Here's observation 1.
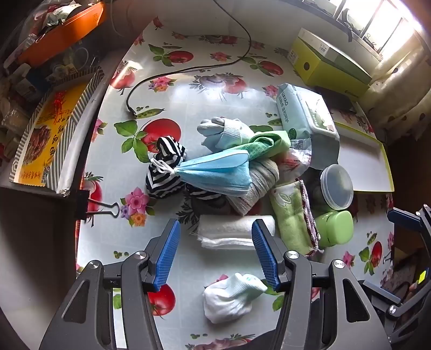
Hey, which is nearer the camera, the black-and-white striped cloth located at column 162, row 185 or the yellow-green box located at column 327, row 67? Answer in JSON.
{"result": "black-and-white striped cloth"}
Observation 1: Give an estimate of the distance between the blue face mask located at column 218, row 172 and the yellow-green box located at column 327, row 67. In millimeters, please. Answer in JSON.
{"result_mm": 421}
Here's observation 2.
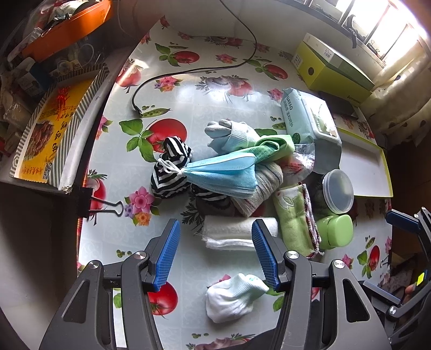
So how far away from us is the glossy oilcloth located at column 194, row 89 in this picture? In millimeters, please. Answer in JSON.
{"result_mm": 299}
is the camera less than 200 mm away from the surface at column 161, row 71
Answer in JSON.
{"result": false}
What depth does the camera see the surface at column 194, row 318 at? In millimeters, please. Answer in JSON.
{"result_mm": 180}
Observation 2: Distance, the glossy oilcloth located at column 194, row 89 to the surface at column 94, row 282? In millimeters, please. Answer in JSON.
{"result_mm": 341}
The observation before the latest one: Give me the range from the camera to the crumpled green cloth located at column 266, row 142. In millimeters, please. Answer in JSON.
{"result_mm": 199}
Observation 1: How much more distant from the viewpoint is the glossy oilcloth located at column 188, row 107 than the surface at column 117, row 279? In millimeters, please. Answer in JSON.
{"result_mm": 218}
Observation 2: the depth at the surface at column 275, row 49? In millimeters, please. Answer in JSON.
{"result_mm": 402}
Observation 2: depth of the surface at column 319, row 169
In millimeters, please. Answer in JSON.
{"result_mm": 243}
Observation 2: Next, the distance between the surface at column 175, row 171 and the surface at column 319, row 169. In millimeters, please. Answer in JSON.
{"result_mm": 231}
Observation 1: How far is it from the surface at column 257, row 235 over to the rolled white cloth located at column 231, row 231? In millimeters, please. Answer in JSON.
{"result_mm": 100}
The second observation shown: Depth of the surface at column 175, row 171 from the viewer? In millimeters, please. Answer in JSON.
{"result_mm": 193}
